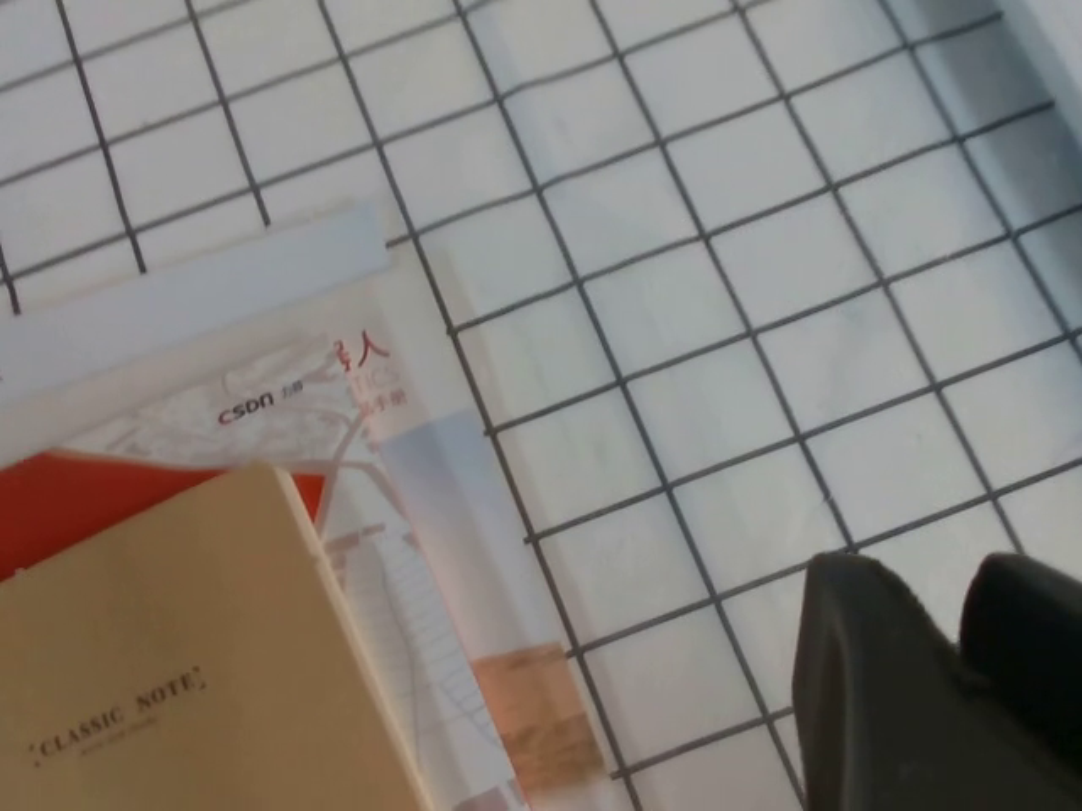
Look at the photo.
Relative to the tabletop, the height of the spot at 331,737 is 34 millimeters.
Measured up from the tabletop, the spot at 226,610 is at 36 millimeters.
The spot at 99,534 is 36 millimeters above the tabletop.
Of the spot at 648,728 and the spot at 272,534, the spot at 272,534 is higher.
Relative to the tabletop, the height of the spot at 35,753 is 31 millimeters.
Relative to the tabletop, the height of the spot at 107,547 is 36 millimeters.
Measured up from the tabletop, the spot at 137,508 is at 29 millimeters.
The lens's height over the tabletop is 333 millimeters.
